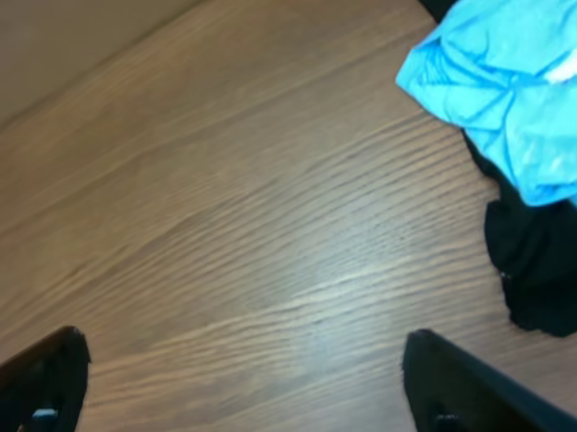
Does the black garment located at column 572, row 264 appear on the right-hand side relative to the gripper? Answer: yes
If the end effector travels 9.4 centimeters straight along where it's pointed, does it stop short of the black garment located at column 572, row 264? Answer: yes
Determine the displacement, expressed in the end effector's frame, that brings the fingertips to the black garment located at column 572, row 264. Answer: right: 24.4 centimeters, then down: 10.3 centimeters, then forward: 19.2 centimeters
